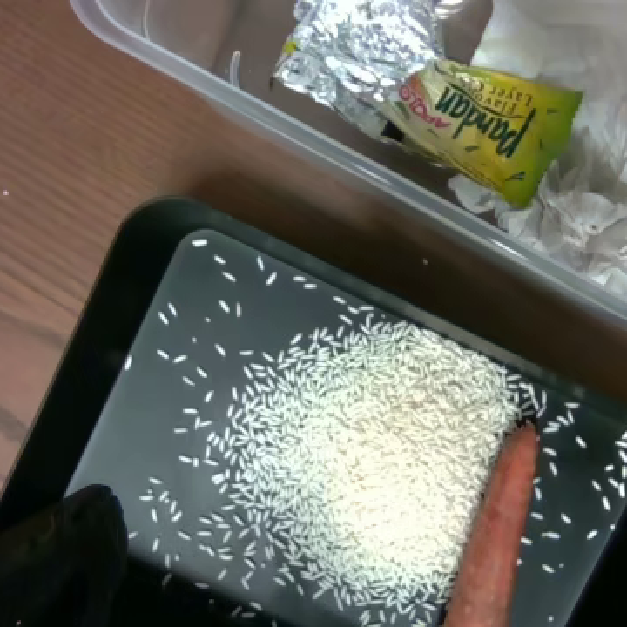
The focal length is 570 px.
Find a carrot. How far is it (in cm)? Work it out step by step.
Pixel: (478, 558)
Opposite edges: (476, 523), (522, 535)
Size in pixels = √((522 - 476)² + (535 - 523)²) = 48 px
Actual size ≈ 2.1 cm
Distance from the camera = focal length × actual size / size in pixels = 570 × 2.1 / 48 = 24.9 cm
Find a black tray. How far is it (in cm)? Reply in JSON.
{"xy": [91, 446], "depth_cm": 26.4}
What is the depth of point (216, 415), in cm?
26.4
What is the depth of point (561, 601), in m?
0.274
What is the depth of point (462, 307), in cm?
26.9
